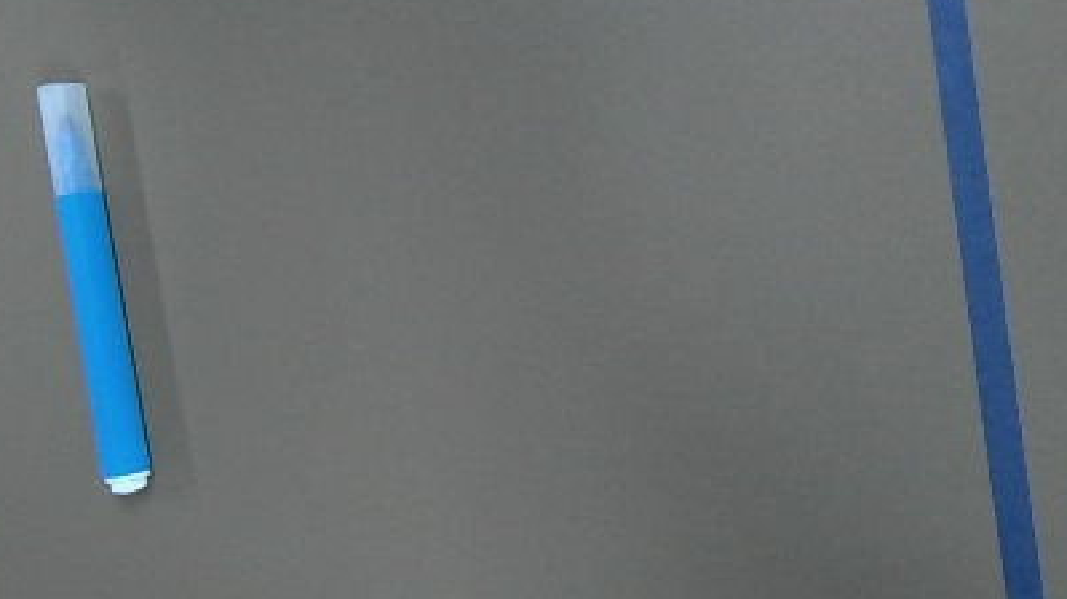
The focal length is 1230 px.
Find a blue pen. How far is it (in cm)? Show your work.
Pixel: (92, 271)
Edges: (61, 84), (130, 493)
Size in pixels = √((130 − 61)² + (493 − 84)²) = 415 px
True size ≈ 13.3 cm
Distance = focal length × true size ÷ size in pixels = 1230 × 13.3 ÷ 415 = 39.4 cm
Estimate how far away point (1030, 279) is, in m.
0.349
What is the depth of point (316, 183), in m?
0.390
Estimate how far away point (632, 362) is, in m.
0.374
